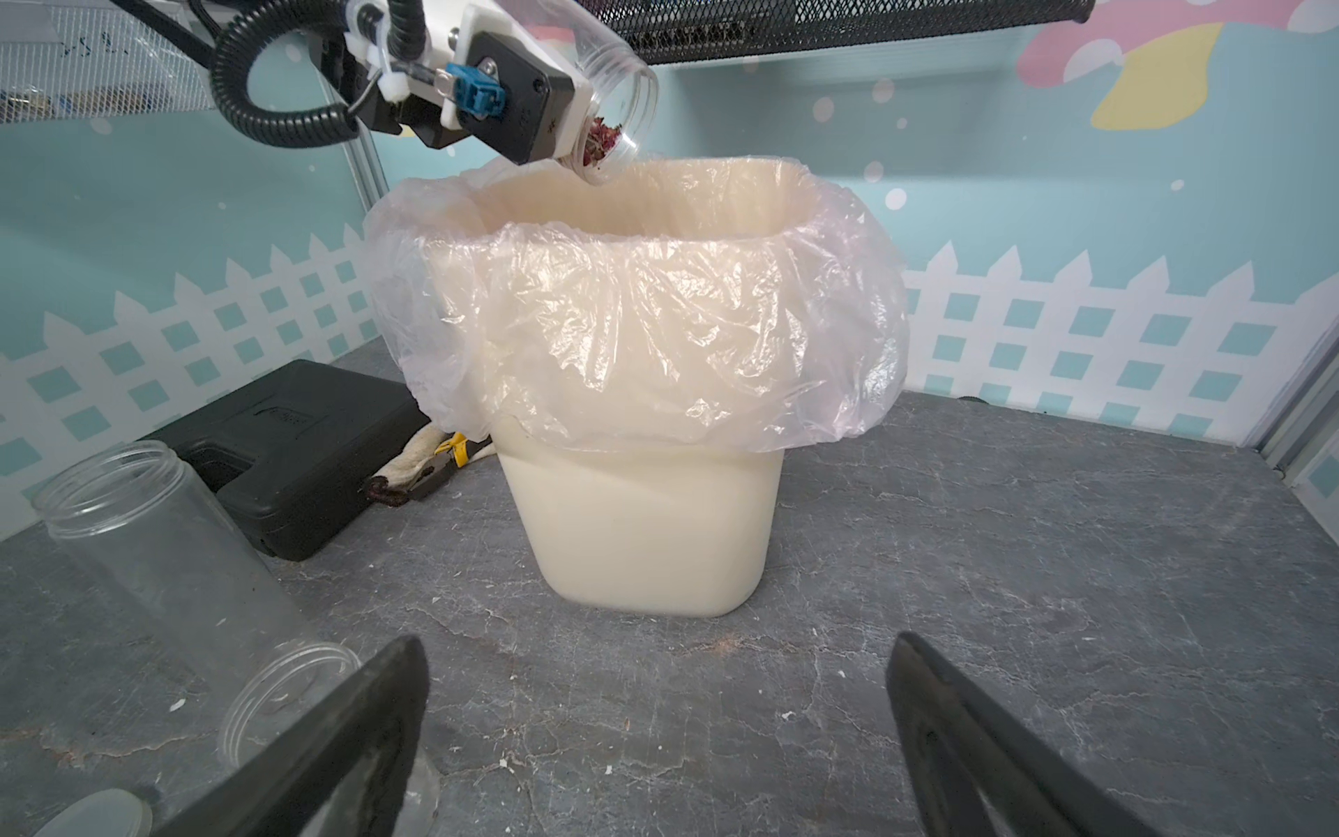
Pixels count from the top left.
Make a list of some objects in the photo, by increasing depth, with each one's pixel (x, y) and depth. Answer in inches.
1. clear plastic bag: [754, 305]; 7.1 in
2. cream trash bin: [685, 531]; 11.3 in
3. black plastic case: [289, 454]; 16.9 in

